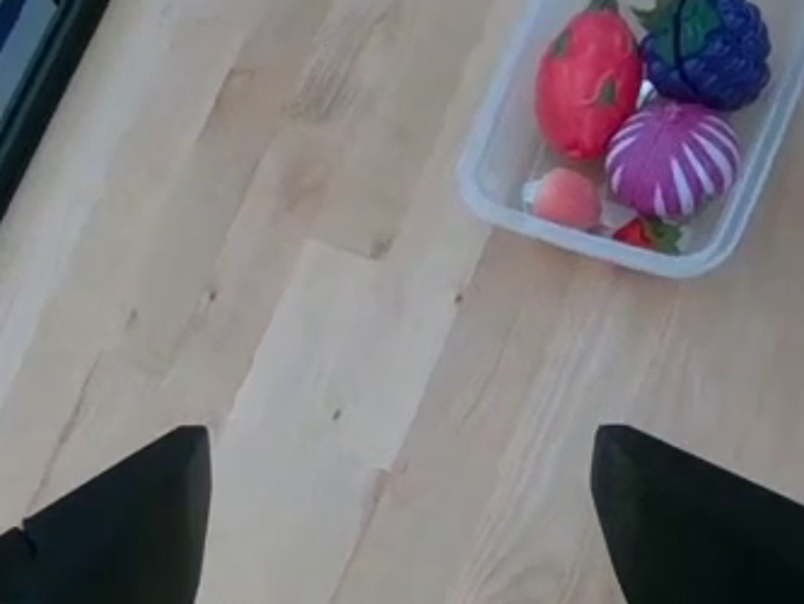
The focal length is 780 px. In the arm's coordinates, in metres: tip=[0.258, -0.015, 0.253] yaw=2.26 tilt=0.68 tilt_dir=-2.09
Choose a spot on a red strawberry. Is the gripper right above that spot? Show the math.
Red strawberry: pixel (650, 235)
Going straight down, the gripper lands at: (523, 525)
Offset right in the image ≈ 0.064 m
Offset up in the image ≈ 0.122 m
Image right, in the arm's axes = (cos(yaw), sin(yaw)) = (cos(2.26), sin(2.26)) = (-0.636, 0.772)
Image up, in the arm's axes = (-sin(yaw), cos(yaw)) = (-0.772, -0.636)
Move = offset right * image right + offset up * image up = 0.064 * (-0.636, 0.772) + 0.122 * (-0.772, -0.636) = (-0.135, -0.028) m
Goal = tip + move = (0.258, -0.015) + (-0.135, -0.028) = (0.123, -0.043) m
Length of the move = sqrt((-0.135)^2 + (-0.028)^2) = 0.138 m
Lined up (within 0.02 m)? 0.138 >= 0.02, so no
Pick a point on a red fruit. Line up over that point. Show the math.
Red fruit: pixel (590, 66)
Going straight down, the gripper lands at: (523, 525)
Offset right in the image ≈ 0.045 m
Offset up in the image ≈ 0.196 m
Image right, in the arm's axes = (cos(yaw), sin(yaw)) = (cos(2.26), sin(2.26)) = (-0.636, 0.772)
Image up, in the arm's axes = (-sin(yaw), cos(yaw)) = (-0.772, -0.636)
Move = offset right * image right + offset up * image up = 0.045 * (-0.636, 0.772) + 0.196 * (-0.772, -0.636) = (-0.180, -0.090) m
Goal = tip + move = (0.258, -0.015) + (-0.180, -0.090) = (0.078, -0.105) m
Length of the move = sqrt((-0.180)^2 + (-0.090)^2) = 0.201 m
Lined up before moving (within 0.02 m)? 0.201 >= 0.02, so no
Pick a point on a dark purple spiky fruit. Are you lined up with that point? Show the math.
Dark purple spiky fruit: pixel (708, 35)
Going straight down, the gripper lands at: (523, 525)
Offset right in the image ≈ 0.093 m
Offset up in the image ≈ 0.196 m
Image right, in the arm's axes = (cos(yaw), sin(yaw)) = (cos(2.26), sin(2.26)) = (-0.636, 0.772)
Image up, in the arm's axes = (-sin(yaw), cos(yaw)) = (-0.772, -0.636)
Move = offset right * image right + offset up * image up = 0.093 * (-0.636, 0.772) + 0.196 * (-0.772, -0.636) = (-0.210, -0.053) m
Goal = tip + move = (0.258, -0.015) + (-0.210, -0.053) = (0.048, -0.068) m
Length of the move = sqrt((-0.210)^2 + (-0.053)^2) = 0.217 m
Lined up (within 0.02 m)? 0.217 >= 0.02, so no
